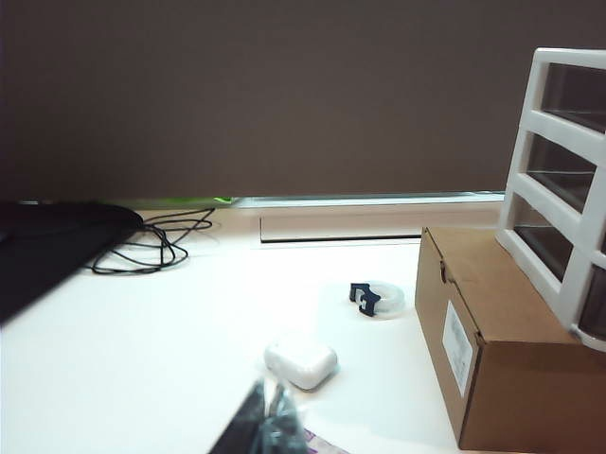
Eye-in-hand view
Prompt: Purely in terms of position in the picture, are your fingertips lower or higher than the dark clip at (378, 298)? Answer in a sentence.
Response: In the picture, the fingertips appear lower than the dark clip at (378, 298).

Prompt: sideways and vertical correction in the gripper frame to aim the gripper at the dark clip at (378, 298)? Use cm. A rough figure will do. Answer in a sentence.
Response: It's 7 centimetres to the right and 19 centimetres down.

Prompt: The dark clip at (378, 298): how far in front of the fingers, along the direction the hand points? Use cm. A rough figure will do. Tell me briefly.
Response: 28 centimetres ahead.

